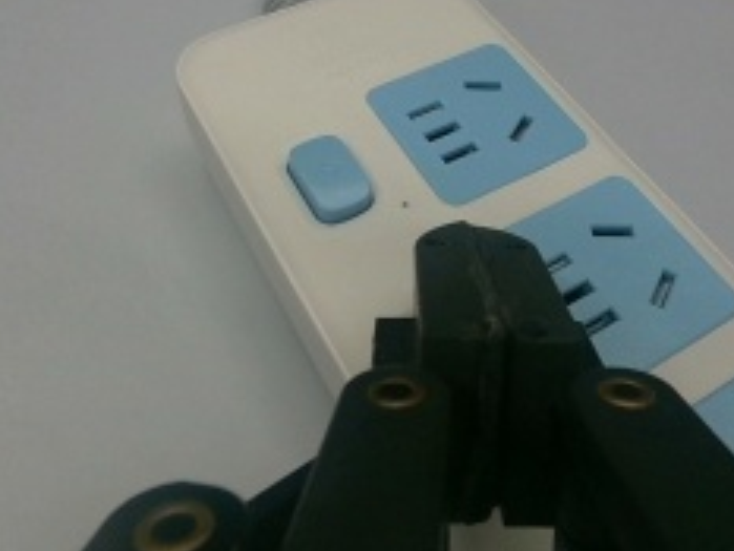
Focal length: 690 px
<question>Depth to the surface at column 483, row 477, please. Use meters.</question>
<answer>0.076 m.</answer>
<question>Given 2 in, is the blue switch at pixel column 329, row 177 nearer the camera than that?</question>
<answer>No.</answer>
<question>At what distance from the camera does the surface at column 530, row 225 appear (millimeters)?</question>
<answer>121 mm.</answer>
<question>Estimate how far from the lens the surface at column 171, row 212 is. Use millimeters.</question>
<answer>161 mm.</answer>
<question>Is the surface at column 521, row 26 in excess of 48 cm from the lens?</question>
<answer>No.</answer>
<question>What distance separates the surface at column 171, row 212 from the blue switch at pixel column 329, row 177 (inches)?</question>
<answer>2.1 in.</answer>
